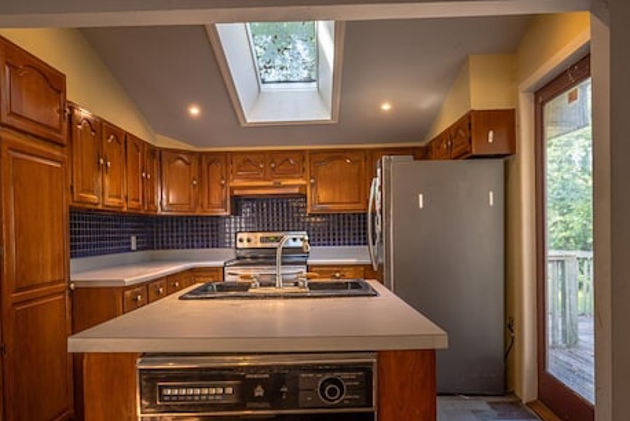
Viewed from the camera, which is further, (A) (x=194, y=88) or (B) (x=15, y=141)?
(A) (x=194, y=88)

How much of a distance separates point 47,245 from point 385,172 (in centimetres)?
223

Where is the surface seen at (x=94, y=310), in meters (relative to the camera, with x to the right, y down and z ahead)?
(-1.31, 0.60, 2.75)

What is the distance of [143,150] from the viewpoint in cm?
407

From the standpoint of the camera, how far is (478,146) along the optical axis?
3246mm

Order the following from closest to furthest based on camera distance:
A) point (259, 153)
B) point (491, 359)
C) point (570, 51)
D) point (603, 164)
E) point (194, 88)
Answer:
point (603, 164)
point (570, 51)
point (491, 359)
point (194, 88)
point (259, 153)

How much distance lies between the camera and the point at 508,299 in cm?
331

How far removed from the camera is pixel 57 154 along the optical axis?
2.54 metres

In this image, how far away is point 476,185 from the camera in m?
3.35

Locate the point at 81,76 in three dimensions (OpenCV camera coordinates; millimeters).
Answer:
(-1548, -884, 3156)

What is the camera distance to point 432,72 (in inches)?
141

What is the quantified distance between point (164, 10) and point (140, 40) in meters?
1.60

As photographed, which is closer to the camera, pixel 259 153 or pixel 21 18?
pixel 21 18

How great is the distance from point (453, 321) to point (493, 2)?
2132 millimetres

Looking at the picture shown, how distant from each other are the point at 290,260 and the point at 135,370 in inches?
125

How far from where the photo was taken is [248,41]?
13.4ft

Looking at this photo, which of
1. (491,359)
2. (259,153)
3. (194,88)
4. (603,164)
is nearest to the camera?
(603,164)

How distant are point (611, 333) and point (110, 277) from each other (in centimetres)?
265

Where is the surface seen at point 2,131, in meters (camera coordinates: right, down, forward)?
(-1.41, -0.35, 2.12)

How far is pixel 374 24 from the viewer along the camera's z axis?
3.11 metres

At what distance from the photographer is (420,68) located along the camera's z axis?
11.6ft

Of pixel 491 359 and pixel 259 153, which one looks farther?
pixel 259 153

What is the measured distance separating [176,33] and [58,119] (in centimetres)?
112
